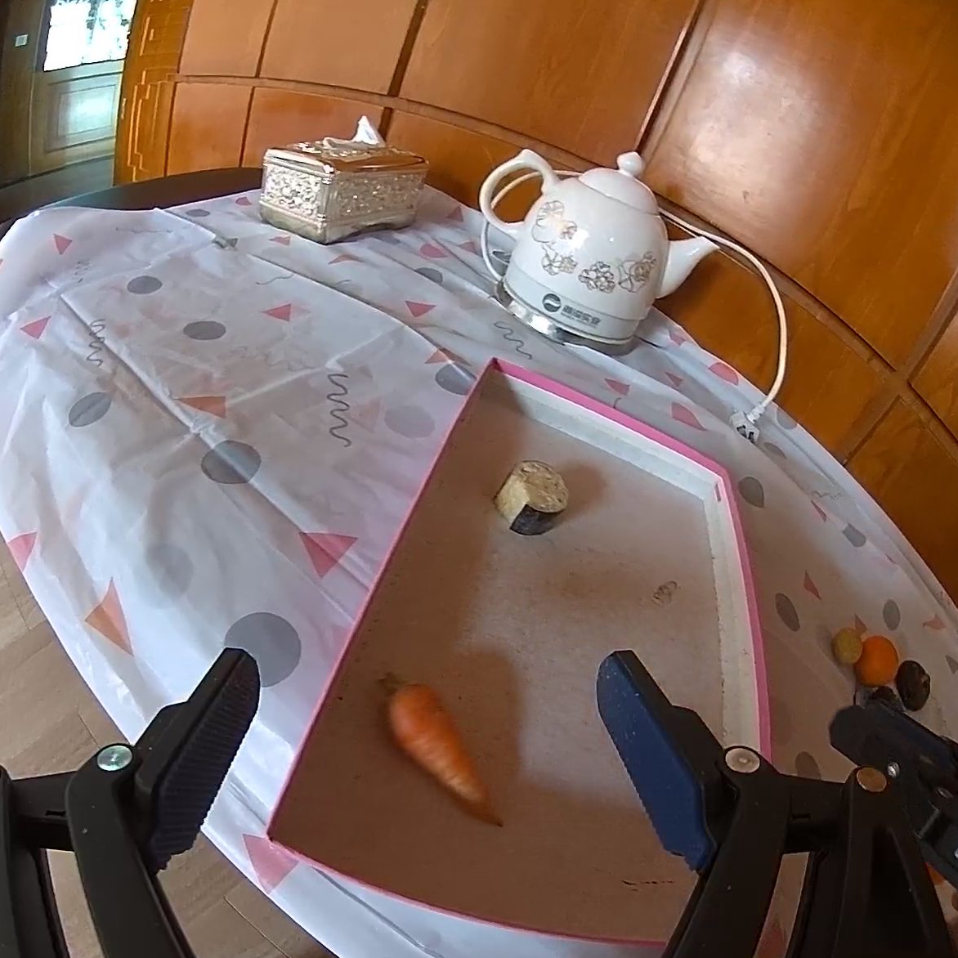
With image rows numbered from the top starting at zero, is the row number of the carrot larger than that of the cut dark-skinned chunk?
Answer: Yes
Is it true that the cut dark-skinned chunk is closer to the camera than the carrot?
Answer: No
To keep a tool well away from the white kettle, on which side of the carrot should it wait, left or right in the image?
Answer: Left
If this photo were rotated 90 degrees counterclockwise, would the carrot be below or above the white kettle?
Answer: Below
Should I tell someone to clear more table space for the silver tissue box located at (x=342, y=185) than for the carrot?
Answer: Yes
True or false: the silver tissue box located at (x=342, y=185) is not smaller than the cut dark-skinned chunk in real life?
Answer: True
